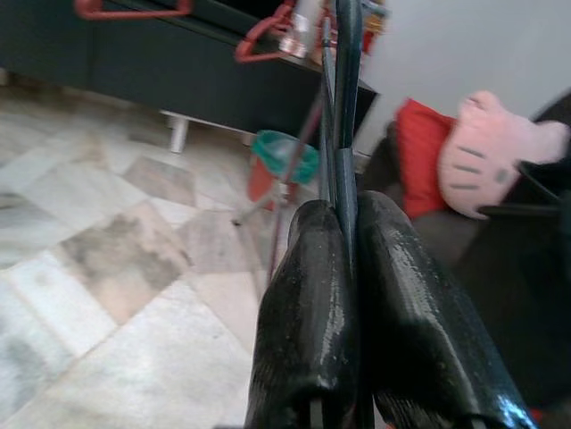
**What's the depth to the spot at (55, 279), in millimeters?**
The distance from the camera to the spot at (55, 279) is 911 mm.

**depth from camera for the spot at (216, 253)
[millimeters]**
The range from the camera to the spot at (216, 253) is 1202 mm.

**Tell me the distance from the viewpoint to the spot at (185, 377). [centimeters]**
The camera sees the spot at (185, 377) at a depth of 84 cm.

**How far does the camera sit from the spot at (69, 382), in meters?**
The z-distance from the camera to the spot at (69, 382) is 0.75 m.

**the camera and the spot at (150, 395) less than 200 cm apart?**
yes

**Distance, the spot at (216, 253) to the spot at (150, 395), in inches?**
Straight-line distance, the spot at (216, 253) to the spot at (150, 395): 20 in.

